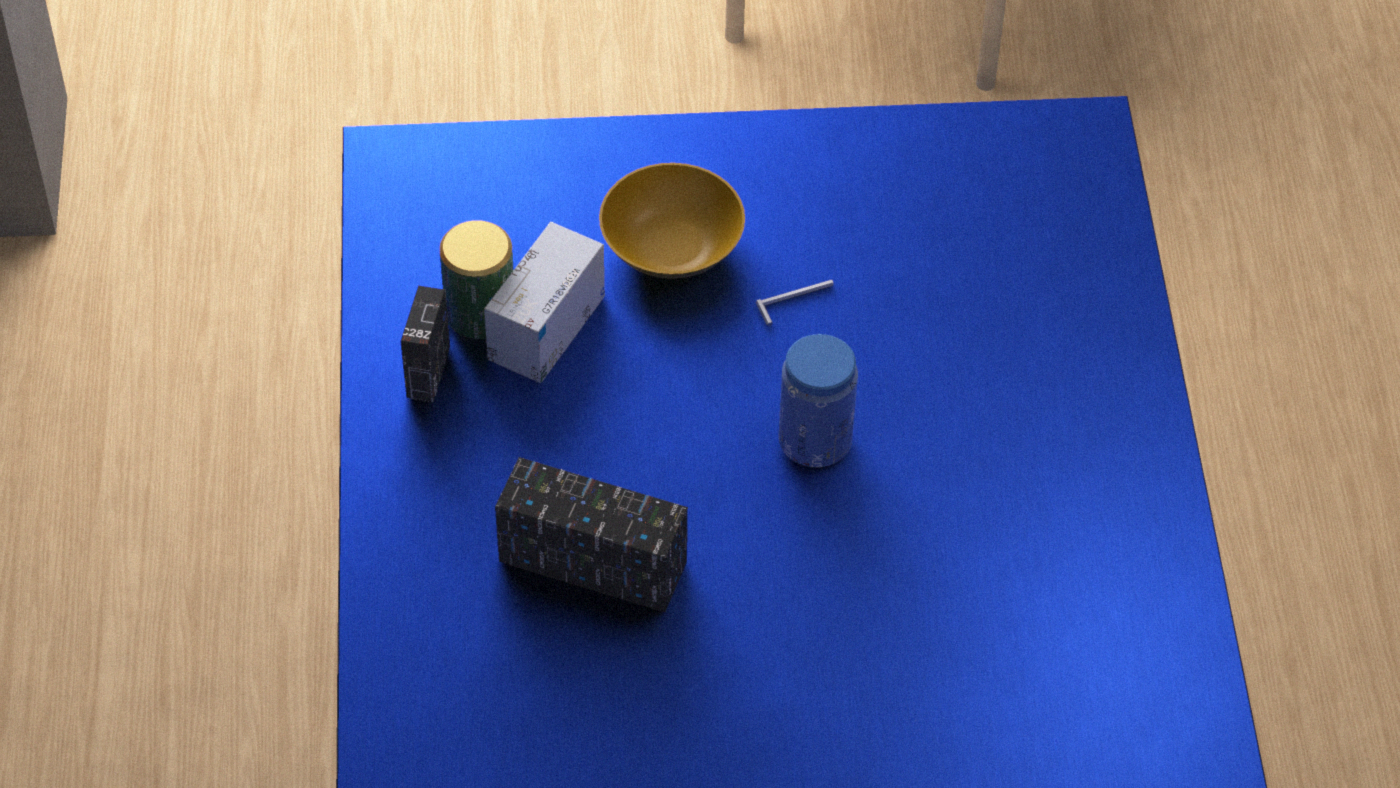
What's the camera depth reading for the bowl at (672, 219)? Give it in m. Around 3.24 m
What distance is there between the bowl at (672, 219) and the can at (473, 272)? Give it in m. Around 0.28 m
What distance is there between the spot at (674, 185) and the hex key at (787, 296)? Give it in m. Around 0.18 m
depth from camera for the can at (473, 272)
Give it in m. Around 3.06 m
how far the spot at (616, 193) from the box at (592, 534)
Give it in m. Around 0.48 m
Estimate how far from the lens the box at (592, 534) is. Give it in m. Around 2.88 m
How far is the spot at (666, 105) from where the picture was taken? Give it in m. Around 4.44 m
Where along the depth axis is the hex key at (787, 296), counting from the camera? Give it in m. Around 3.18 m
